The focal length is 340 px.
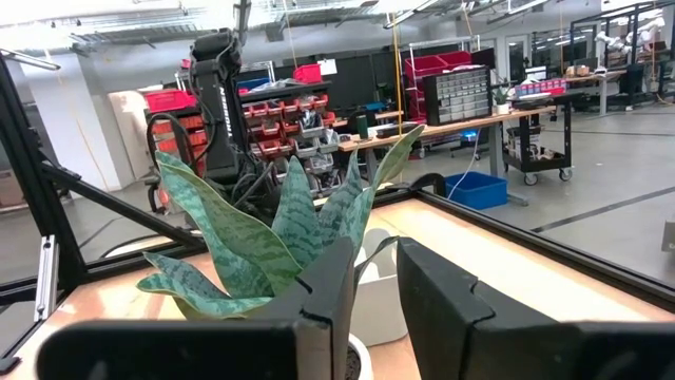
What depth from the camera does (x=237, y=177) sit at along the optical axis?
595 millimetres

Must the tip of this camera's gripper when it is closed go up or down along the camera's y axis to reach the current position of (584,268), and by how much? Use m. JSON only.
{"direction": "down", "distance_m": 0.079}

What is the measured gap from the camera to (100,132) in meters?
4.75

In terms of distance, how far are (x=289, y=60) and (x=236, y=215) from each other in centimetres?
514.6

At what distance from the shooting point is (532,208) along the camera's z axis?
8.790ft

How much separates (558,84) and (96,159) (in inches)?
223.04

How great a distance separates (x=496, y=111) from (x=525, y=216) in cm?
90.0

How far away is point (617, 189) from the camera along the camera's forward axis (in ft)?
9.02

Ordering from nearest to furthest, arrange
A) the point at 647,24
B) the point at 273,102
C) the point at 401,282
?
1. the point at 401,282
2. the point at 273,102
3. the point at 647,24

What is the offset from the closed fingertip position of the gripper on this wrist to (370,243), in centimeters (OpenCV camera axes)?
(3.3, 5.3, 36.2)

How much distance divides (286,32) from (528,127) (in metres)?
3.49

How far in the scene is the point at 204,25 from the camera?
4.64 meters

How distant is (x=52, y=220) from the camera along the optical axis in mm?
606

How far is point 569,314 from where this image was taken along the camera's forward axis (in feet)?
1.18

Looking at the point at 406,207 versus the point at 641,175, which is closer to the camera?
the point at 406,207

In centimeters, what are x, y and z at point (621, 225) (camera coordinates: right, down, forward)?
(183.6, 22.0, 218.3)

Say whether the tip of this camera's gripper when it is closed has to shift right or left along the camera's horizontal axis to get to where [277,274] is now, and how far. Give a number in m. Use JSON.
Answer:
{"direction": "left", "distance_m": 0.046}

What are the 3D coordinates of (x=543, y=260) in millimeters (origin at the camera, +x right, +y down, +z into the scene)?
(282, 95, 466)

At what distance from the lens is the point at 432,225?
64.9 centimetres

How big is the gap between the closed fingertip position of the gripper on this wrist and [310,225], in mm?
120

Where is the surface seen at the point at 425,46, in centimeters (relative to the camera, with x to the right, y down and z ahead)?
(126.1, -210.1, 492.9)

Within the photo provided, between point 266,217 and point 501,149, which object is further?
point 501,149

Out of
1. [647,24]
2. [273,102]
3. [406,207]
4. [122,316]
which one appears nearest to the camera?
[122,316]

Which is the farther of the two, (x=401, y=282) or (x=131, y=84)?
(x=131, y=84)

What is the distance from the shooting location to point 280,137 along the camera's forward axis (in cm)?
237.5

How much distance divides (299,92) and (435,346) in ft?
7.73

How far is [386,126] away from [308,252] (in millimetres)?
2514
